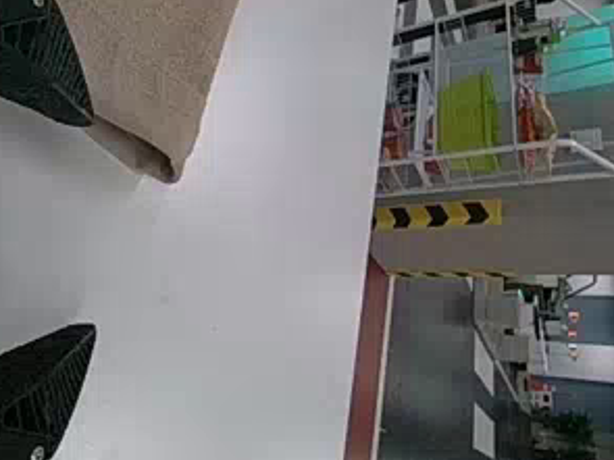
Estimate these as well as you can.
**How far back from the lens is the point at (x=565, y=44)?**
The camera is 2156 millimetres from the point at (x=565, y=44).

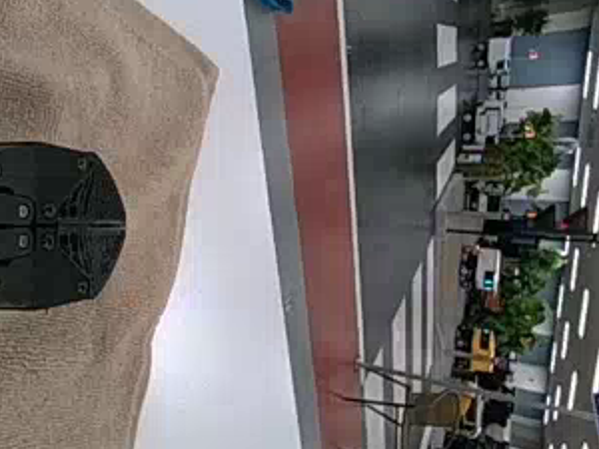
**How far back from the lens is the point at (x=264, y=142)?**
The camera is 2053 millimetres from the point at (x=264, y=142).

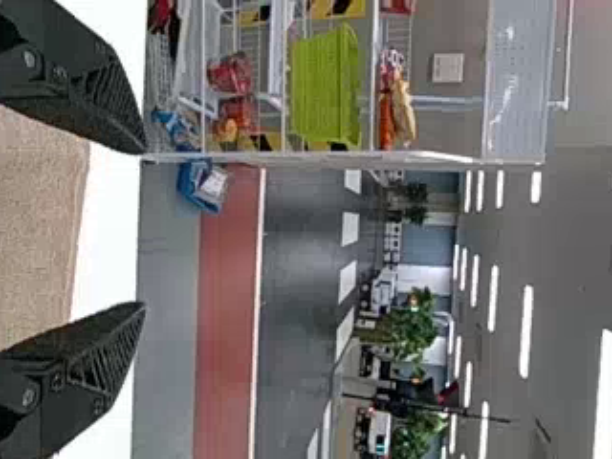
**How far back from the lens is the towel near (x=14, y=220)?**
The camera is 257 millimetres from the towel near (x=14, y=220).

